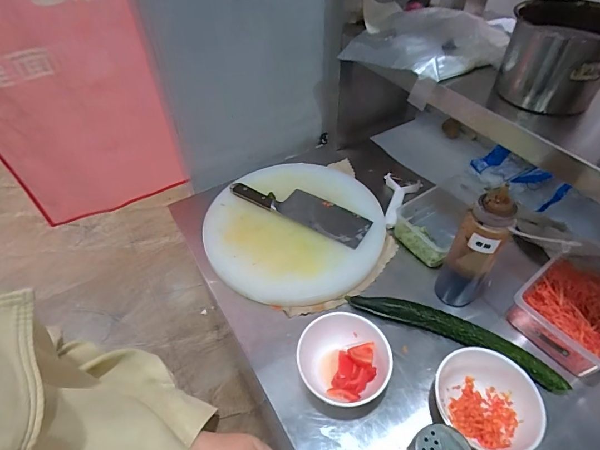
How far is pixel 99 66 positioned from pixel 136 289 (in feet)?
3.999

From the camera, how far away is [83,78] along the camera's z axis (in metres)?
0.752

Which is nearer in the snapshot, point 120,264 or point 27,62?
point 27,62

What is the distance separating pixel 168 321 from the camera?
5.286ft

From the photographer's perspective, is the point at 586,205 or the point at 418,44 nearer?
the point at 418,44

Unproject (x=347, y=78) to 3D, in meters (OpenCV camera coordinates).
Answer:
(0.107, -0.330, 0.833)

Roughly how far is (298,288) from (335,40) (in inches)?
23.62

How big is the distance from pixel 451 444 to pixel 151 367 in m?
0.344

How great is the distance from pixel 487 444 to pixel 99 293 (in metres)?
1.743

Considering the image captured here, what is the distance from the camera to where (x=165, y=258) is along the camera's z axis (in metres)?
1.780

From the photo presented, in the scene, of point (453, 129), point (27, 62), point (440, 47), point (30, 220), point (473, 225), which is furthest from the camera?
point (30, 220)

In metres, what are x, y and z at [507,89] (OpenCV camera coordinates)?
(0.324, -0.210, 0.574)

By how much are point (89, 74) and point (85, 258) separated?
1.399 meters

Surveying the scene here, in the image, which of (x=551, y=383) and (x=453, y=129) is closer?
(x=551, y=383)

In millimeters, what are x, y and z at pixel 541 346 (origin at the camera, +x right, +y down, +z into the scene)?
(392, 197, 597)

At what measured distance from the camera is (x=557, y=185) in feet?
2.568

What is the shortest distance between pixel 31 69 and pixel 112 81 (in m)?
0.138

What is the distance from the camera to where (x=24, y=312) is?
0.203 m

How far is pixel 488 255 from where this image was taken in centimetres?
56.0

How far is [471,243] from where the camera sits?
1.784ft

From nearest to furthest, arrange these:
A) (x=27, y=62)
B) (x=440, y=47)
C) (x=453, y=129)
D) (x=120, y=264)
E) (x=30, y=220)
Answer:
(x=440, y=47), (x=27, y=62), (x=453, y=129), (x=120, y=264), (x=30, y=220)

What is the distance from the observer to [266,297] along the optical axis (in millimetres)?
674

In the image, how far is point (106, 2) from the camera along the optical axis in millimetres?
714
